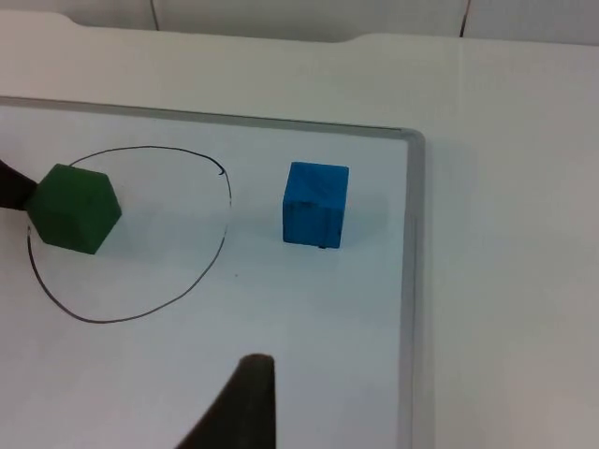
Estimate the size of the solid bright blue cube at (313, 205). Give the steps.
True size ≈ 6.9 cm
Edge pixels: (309, 245), (319, 164)
Size in the image = √((319 - 309)² + (245 - 164)²) = 82 px
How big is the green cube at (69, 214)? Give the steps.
True size ≈ 7.1 cm
Edge pixels: (50, 243), (98, 173)
Size in the image = √((98 - 50)² + (243 - 173)²) = 85 px
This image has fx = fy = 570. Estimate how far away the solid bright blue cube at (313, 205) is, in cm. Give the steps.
Depth = focal length × true size / size in the image = 570 × 6.9 / 82 = 48.0 cm
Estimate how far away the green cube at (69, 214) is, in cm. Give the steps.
Depth = focal length × true size / size in the image = 570 × 7.1 / 85 = 47.6 cm
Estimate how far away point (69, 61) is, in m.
0.690
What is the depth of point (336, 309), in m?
0.448
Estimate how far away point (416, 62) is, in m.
0.684
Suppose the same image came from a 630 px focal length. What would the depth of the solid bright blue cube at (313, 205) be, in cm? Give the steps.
Depth = focal length × true size / size in the image = 630 × 6.9 / 82 = 53.0 cm
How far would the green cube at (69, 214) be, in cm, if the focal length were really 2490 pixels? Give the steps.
Depth = focal length × true size / size in the image = 2490 × 7.1 / 85 = 208.0 cm
